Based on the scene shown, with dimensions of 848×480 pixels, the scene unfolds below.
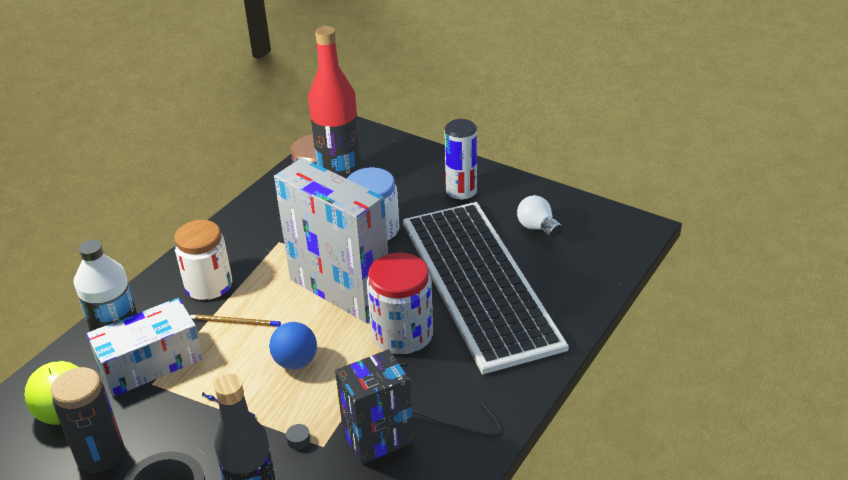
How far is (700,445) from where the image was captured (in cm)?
222.1

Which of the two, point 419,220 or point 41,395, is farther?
point 419,220

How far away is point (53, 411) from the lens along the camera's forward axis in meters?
1.322

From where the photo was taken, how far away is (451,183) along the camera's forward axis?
67.04 inches

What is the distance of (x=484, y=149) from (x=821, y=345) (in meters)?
1.159

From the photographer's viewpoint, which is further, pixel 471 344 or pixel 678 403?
pixel 678 403

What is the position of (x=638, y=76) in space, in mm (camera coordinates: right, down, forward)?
(724, -552, 3435)

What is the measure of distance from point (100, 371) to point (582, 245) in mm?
753

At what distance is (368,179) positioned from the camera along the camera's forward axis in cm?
160.7

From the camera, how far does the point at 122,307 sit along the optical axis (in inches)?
55.80

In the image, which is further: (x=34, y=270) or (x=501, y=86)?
(x=501, y=86)

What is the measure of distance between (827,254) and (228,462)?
80.00 inches

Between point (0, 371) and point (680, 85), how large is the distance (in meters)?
2.250

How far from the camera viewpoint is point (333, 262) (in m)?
1.468

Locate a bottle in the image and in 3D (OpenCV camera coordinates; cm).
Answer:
[333, 111], at (-14.4, -20.5, 161.9)

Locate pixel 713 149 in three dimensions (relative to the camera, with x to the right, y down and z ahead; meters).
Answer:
(0.879, -0.275, 3.089)

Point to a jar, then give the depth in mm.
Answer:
[203,259], 1492 mm

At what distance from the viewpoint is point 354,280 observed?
57.34 inches

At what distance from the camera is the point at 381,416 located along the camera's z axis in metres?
1.261
